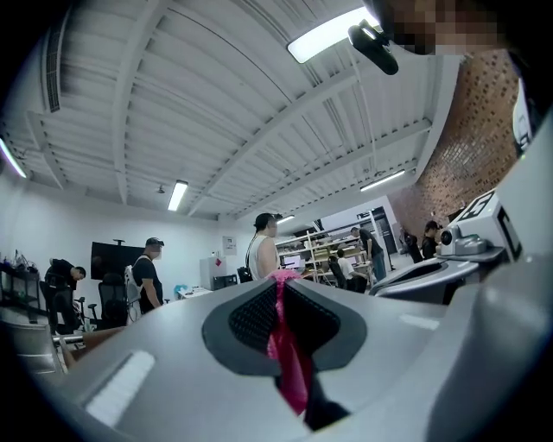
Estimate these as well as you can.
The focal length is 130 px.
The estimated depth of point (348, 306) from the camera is 5.5 centimeters.
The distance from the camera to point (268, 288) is 9.0 centimeters.
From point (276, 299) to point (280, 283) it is 1.4 centimeters.
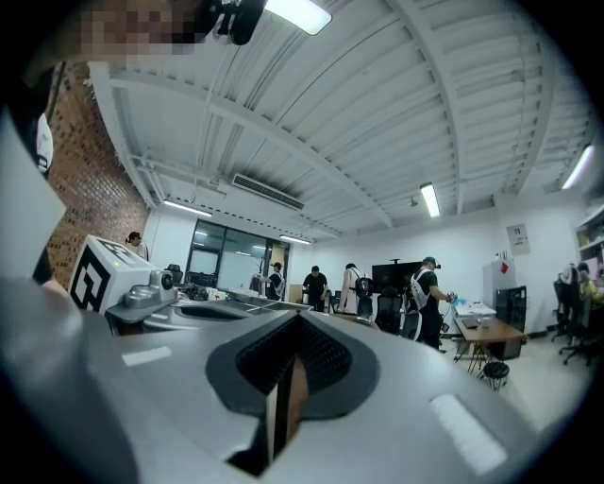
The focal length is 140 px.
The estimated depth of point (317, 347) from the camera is 7.9 centimeters.
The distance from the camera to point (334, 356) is 6.5 centimeters.
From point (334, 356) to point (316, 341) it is 1.8 centimeters.
